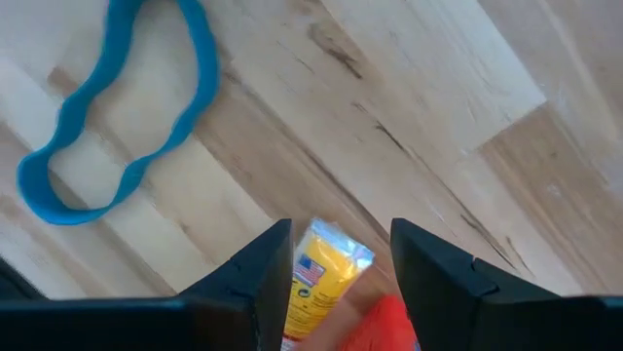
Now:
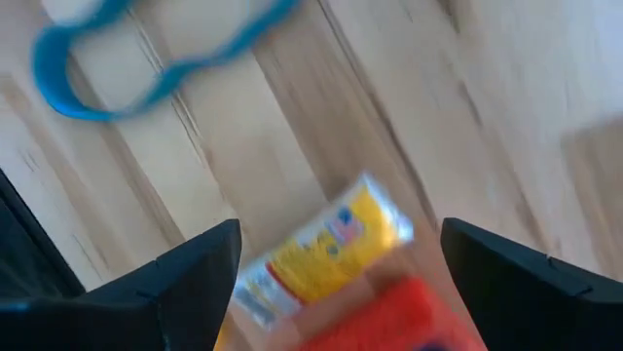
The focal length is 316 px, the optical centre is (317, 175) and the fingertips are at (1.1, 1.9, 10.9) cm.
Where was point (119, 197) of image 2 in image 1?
[122, 278]
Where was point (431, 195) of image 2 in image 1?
[382, 221]
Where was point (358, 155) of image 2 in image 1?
[309, 203]
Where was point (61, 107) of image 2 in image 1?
[53, 219]
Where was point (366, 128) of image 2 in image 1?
[309, 179]
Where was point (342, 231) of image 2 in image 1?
[308, 275]
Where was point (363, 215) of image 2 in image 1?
[321, 258]
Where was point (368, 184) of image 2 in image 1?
[321, 229]
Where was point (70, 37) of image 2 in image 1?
[48, 157]
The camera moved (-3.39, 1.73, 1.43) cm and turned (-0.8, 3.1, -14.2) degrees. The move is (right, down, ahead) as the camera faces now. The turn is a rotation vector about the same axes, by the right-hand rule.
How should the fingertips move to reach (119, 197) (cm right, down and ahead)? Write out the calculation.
In image 1: (122, 278)
Lens distortion: small
Corrected for the turn = (122, 278) rotated by (0.8, -3.1, 14.2) degrees = (79, 222)
Disparity in x = 79 − 119 = -40 px
Pixels from centre = 79 − 317 = -238 px
Depth = (focal length × move right − pixels from centre × move ahead) / disparity = (316 × (-3.39) − (-238) × 1.43) / (-40) = (-1071.24 − (-340.34)) / (-40) = -730.9 / (-40) = 18.3 cm
Right of the camera = (x − centre x) × depth / focal length = (119 − 317) × 18.3 / 316 = -11.5 cm
Down from the camera = (y − centre y) × depth / focal length = (197 − 175) × 18.3 / 316 = 1.3 cm
Offset = (right, down, depth) − fingertips = (-11.5, 1.3, 18.3) − (1.1, 1.9, 10.9) = (-12.6, -0.6, 7.4) cm
Between the fingers? no
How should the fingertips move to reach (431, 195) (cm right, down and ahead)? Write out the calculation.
In image 1: (382, 221)
Lens distortion: small
Corrected for the turn = (382, 221) rotated by (0.8, -3.1, 14.2) degrees = (352, 228)
Disparity in x = 352 − 431 = -79 px
Pixels from centre = 352 − 317 = 35 px
Depth = (focal length × move right − pixels from centre × move ahead) / disparity = (316 × (-3.39) − 35 × 1.43) / (-79) = (-1071.24 − 50.05) / (-79) = -1121.29 / (-79) = 14.2 cm
Right of the camera = (x − centre x) × depth / focal length = (431 − 317) × 14.2 / 316 = 5.1 cm
Down from the camera = (y − centre y) × depth / focal length = (195 − 175) × 14.2 / 316 = 0.9 cm
Offset = (right, down, depth) − fingertips = (5.1, 0.9, 14.2) − (1.1, 1.9, 10.9) = (4.0, -1.0, 3.3) cm
Between the fingers? no
